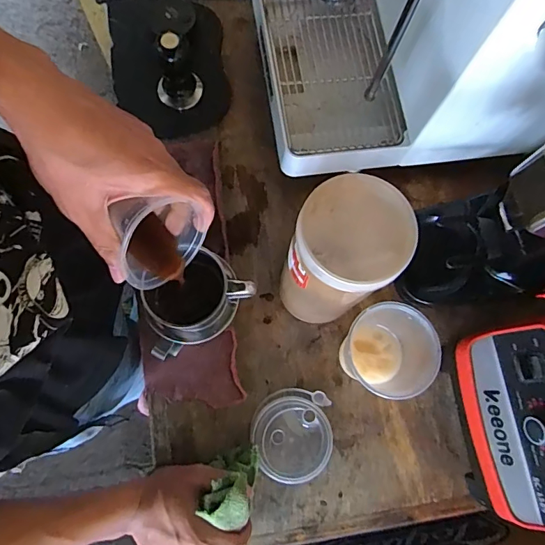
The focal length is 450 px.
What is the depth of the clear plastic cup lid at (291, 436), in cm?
49.1
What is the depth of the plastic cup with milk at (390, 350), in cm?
46.9
